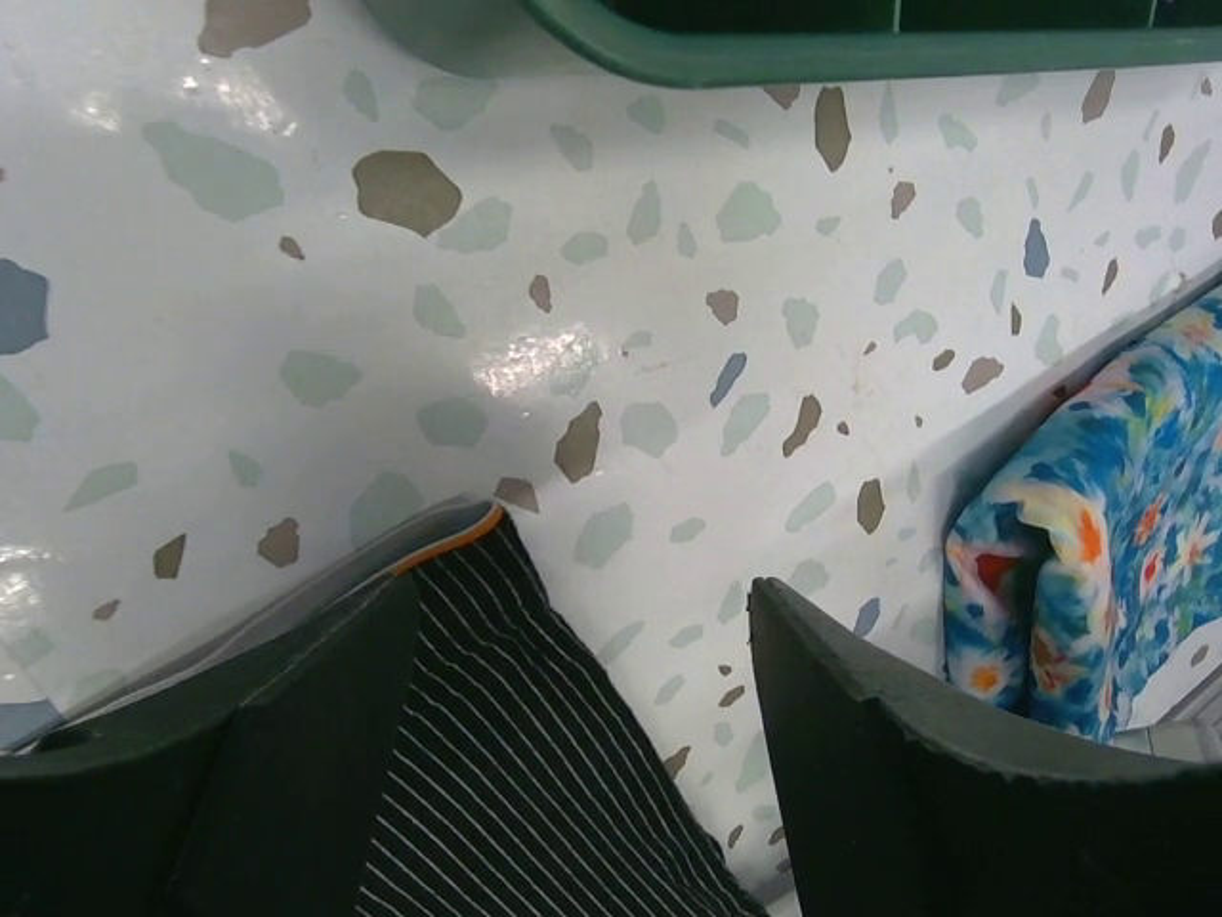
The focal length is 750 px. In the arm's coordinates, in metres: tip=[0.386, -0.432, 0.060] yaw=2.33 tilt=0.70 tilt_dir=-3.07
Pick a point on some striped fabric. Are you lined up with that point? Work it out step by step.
Striped fabric: at (531, 803)
Where the gripper would land if it went straight down: (508, 517)
Error right in the picture ≈ 0.002 m
Error up in the picture ≈ -0.089 m
Picture right, in the arm's axes = (cos(yaw), sin(yaw)) = (cos(2.33), sin(2.33)) = (-0.688, 0.725)
Picture up, in the arm's axes = (-sin(yaw), cos(yaw)) = (-0.725, -0.688)
Move = error right · picture right + error up · picture up = 0.002 · (-0.688, 0.725) + (-0.089) · (-0.725, -0.688) = (0.063, 0.063) m
Target = tip + move = (0.386, -0.432) + (0.063, 0.063) = (0.449, -0.369) m
Length of the move = √(0.063² + 0.063²) = 0.089 m
Lined up (within 0.02 m)? 0.089 ≥ 0.02, so no
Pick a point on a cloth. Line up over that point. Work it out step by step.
Cloth: at (1083, 562)
Where the gripper would land if it went straight down: (508, 517)
Error right in the picture ≈ 0.173 m
Error up in the picture ≈ -0.032 m
Picture right, in the arm's axes = (cos(yaw), sin(yaw)) = (cos(2.33), sin(2.33)) = (-0.688, 0.725)
Picture up, in the arm's axes = (-sin(yaw), cos(yaw)) = (-0.725, -0.688)
Move = error right · picture right + error up · picture up = 0.173 · (-0.688, 0.725) + (-0.032) · (-0.725, -0.688) = (-0.096, 0.147) m
Target = tip + move = (0.386, -0.432) + (-0.096, 0.147) = (0.290, -0.285) m
Length of the move = √((-0.096)² + 0.147²) = 0.176 m
Lined up already (within 0.02 m)? 0.176 ≥ 0.02, so no
